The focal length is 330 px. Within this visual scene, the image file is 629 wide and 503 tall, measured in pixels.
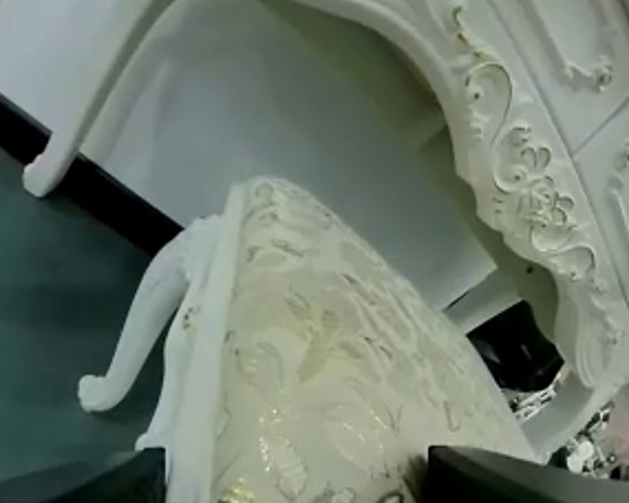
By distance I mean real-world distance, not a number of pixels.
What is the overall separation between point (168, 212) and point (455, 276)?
704 millimetres

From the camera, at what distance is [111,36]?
1.418 feet

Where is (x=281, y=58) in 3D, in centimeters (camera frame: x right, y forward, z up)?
(-5.6, 56.0, 34.7)

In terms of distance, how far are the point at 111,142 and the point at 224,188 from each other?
245 millimetres

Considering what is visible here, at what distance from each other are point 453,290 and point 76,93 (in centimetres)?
93.1

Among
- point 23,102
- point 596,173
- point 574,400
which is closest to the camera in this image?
point 596,173

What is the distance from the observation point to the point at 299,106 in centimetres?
60.5

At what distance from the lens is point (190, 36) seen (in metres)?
0.522

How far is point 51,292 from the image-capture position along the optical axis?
45.5cm

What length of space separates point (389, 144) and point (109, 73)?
0.521 meters

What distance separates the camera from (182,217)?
2.218ft

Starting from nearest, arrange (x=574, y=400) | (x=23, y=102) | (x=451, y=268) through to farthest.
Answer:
1. (x=574, y=400)
2. (x=23, y=102)
3. (x=451, y=268)

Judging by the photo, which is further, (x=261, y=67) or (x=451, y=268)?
(x=451, y=268)

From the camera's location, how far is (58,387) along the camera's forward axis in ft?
1.222

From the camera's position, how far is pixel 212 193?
664 millimetres

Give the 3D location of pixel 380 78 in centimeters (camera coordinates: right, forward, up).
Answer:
(10.0, 47.8, 26.2)

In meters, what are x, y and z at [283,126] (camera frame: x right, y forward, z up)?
(-0.057, 0.620, 0.238)

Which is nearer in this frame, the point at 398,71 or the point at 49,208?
the point at 398,71

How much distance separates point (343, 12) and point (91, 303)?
1.845 feet

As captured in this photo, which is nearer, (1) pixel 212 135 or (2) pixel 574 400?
(2) pixel 574 400

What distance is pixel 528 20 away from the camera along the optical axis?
0.197 m

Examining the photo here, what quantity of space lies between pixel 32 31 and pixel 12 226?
14.74 inches

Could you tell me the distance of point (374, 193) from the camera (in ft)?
2.299
